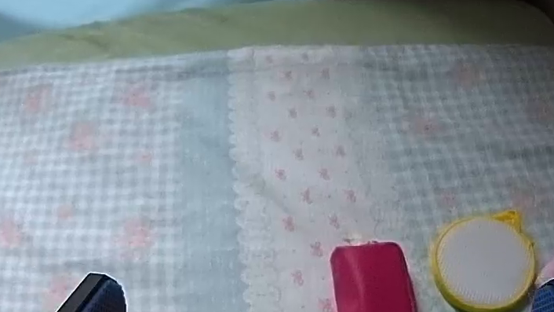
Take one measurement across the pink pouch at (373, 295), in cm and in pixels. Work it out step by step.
True span ≈ 7.2 cm
Edge pixels: (335, 301), (412, 290)
Span in the image = √((412 - 335)² + (301 - 290)²) = 78 px
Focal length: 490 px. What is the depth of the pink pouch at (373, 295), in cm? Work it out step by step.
Distance from the camera = focal length × true span / span in the image = 490 × 7.2 / 78 = 45.2 cm
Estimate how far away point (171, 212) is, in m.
0.508
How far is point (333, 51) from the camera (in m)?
0.663
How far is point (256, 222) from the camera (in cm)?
50.6
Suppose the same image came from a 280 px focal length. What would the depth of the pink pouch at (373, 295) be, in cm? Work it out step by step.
Distance from the camera = focal length × true span / span in the image = 280 × 7.2 / 78 = 25.8 cm
